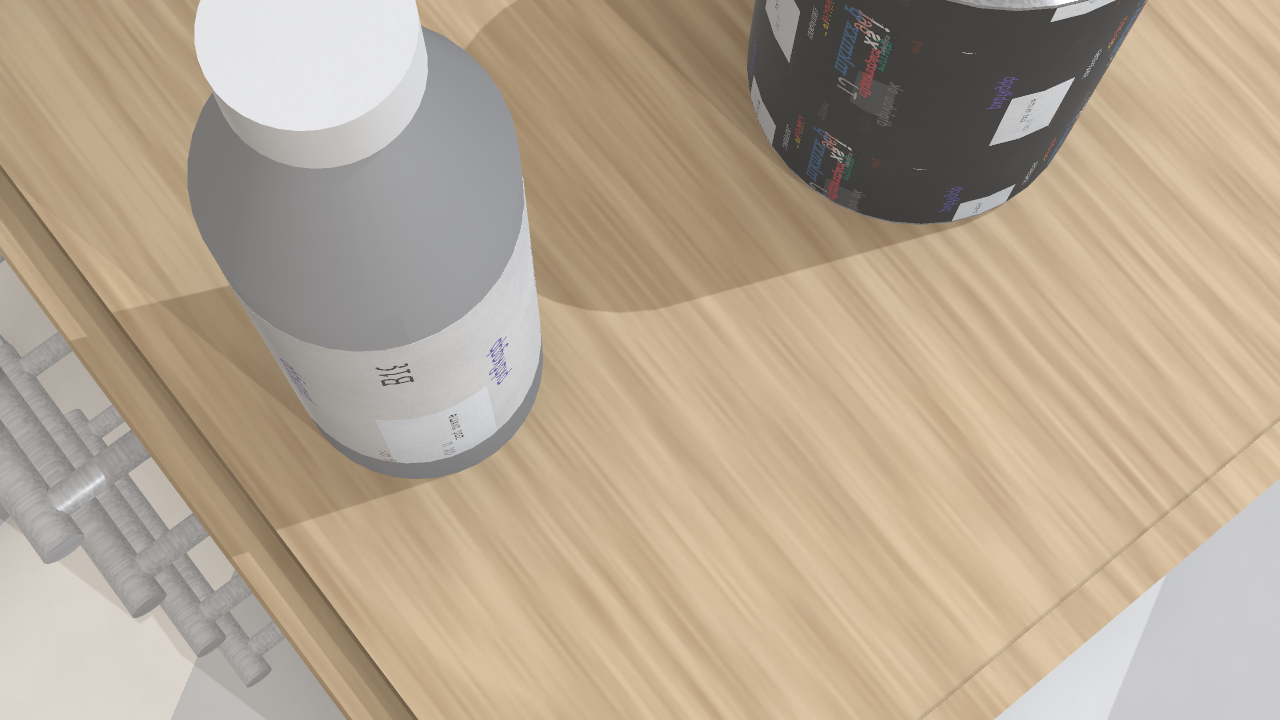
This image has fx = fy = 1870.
<question>Point (842, 328) and the bottle near (370, 225): which is further from the camera?</question>
<answer>point (842, 328)</answer>
<question>What depth does the camera see point (167, 599) at?</question>
<answer>0.60 metres</answer>
<question>In three-dimensional space, how far apart are point (222, 589) and the bottle near (370, 225)?</question>
<answer>0.35 metres</answer>
<question>Estimate the extra distance from the camera to point (185, 128) compared with point (949, 22).</question>
<answer>0.10 metres</answer>
<question>Compare the depth of point (222, 589) and point (1116, 190). Which is farther?</question>
<answer>point (222, 589)</answer>
<question>From point (185, 128), how far is point (167, 599)?</question>
<answer>0.23 metres</answer>
